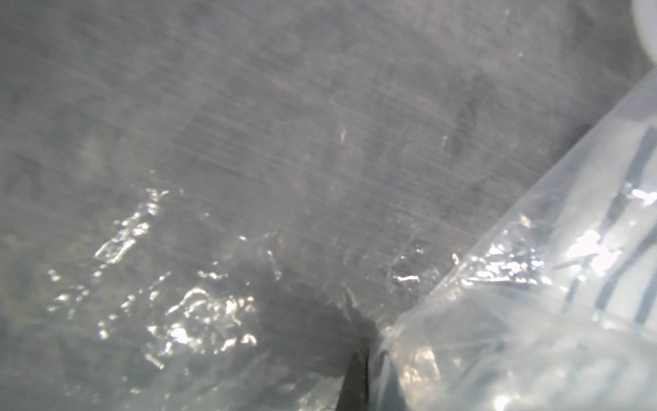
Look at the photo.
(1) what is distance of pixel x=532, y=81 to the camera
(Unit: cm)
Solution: The camera is 8.3 cm from pixel x=532, y=81.
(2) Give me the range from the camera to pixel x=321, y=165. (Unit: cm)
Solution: 8.5 cm from the camera.
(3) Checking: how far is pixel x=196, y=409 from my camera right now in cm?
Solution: 9.3 cm, roughly.
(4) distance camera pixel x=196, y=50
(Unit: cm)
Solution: Looks like 8.1 cm.
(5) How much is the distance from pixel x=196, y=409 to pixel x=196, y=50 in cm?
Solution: 10.1 cm
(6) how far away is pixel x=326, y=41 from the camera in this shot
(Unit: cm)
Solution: The depth is 8.1 cm.
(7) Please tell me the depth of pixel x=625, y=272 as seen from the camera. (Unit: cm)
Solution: Depth: 8.8 cm.
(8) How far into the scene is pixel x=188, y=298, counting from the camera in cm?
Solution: Close to 8.9 cm.
